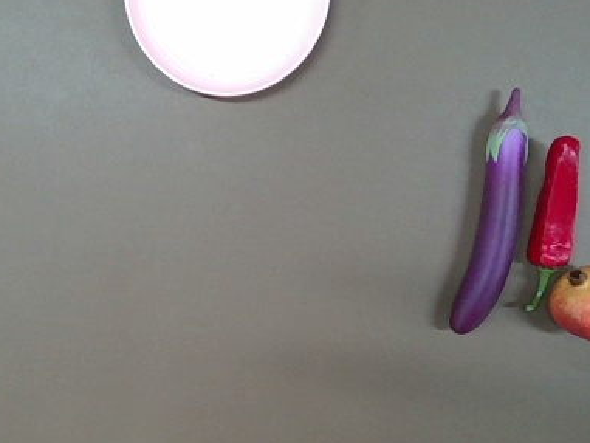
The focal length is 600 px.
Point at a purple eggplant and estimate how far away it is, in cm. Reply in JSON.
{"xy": [496, 242], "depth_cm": 59.6}
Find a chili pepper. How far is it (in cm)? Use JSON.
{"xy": [550, 242], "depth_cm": 59.7}
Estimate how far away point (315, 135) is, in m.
0.620
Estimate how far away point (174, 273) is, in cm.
65.0
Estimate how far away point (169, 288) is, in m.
0.653
